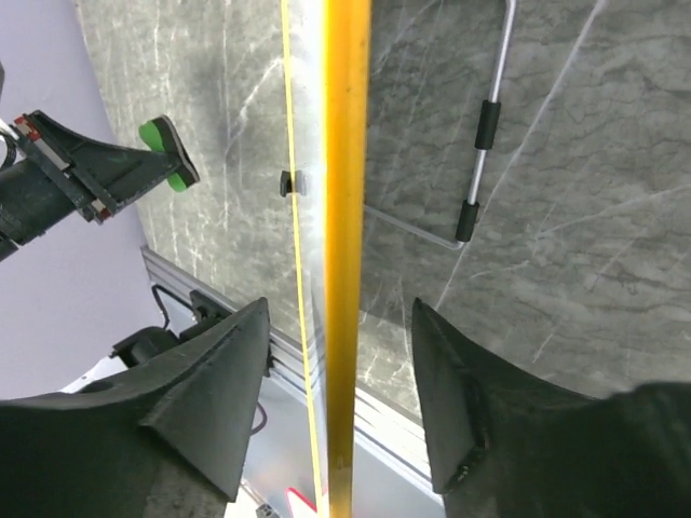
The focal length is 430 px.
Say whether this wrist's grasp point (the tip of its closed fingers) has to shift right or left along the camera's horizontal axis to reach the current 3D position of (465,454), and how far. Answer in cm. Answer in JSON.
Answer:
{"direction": "right", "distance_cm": 2.5}

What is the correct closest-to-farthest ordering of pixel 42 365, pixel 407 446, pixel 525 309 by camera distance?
pixel 525 309, pixel 407 446, pixel 42 365

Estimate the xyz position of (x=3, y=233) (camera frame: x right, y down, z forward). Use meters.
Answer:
(-0.278, -0.018, 0.333)

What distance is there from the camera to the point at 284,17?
31.9 cm

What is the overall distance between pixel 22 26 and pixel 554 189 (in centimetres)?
72.9

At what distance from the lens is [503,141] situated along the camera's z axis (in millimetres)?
243

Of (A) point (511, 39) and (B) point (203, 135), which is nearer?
(A) point (511, 39)

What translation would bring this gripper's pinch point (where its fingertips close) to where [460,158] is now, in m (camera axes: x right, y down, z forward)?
(0.072, -0.081, 0.117)

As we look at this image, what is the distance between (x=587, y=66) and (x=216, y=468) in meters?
0.226

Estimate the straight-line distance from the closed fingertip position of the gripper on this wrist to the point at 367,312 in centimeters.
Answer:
24.6

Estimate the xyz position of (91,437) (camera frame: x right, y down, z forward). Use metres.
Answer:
(-0.032, 0.022, 0.051)

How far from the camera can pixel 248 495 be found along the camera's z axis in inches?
36.47

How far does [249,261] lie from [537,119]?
0.375m

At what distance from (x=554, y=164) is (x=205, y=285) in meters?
0.544

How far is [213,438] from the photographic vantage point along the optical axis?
0.304 feet

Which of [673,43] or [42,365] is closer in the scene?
[673,43]

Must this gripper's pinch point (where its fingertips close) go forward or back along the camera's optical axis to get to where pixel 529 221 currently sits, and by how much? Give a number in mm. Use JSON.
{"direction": "forward", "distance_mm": 102}

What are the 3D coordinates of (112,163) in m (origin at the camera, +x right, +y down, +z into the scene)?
(-0.214, -0.083, 0.373)

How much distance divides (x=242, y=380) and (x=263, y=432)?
66.8cm

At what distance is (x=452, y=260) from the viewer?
30.1cm

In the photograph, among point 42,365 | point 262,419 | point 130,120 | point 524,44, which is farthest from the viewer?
point 42,365

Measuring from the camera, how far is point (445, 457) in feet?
0.306

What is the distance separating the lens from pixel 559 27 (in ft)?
0.665

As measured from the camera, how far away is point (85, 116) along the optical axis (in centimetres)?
66.3

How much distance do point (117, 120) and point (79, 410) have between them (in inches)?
28.15

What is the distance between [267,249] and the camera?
0.475m

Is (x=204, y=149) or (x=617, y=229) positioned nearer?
(x=617, y=229)
